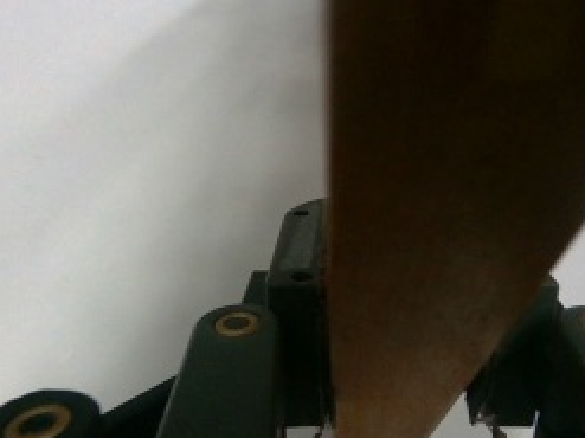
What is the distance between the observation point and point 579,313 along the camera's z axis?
7.3 cm

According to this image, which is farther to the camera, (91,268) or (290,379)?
(91,268)

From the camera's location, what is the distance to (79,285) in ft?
0.469

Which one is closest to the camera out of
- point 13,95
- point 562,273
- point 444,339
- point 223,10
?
point 444,339

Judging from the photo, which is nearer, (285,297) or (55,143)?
(285,297)

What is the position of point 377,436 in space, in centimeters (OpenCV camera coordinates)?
(1.8, 4.6, 10.7)

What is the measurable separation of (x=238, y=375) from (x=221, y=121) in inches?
4.86

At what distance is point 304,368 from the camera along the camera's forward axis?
0.262 ft

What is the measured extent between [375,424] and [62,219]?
4.44 inches

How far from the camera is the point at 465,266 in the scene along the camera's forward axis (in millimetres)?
51

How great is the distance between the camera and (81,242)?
151mm

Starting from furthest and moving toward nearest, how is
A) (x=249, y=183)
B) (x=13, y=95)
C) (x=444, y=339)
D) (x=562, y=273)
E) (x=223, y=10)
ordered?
1. (x=223, y=10)
2. (x=13, y=95)
3. (x=249, y=183)
4. (x=562, y=273)
5. (x=444, y=339)

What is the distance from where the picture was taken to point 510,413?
7.9 cm

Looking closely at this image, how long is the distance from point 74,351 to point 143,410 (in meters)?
0.071

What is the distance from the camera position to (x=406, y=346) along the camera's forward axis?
0.212ft

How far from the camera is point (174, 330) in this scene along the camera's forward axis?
13.4 cm

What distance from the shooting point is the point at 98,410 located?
0.207 ft

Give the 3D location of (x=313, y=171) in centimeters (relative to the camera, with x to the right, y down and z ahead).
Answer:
(0.7, -1.5, 16.1)

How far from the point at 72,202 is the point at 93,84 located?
5.3cm

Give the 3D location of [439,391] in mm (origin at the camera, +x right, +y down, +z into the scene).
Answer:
(22, 26, 74)

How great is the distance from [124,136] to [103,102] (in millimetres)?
19
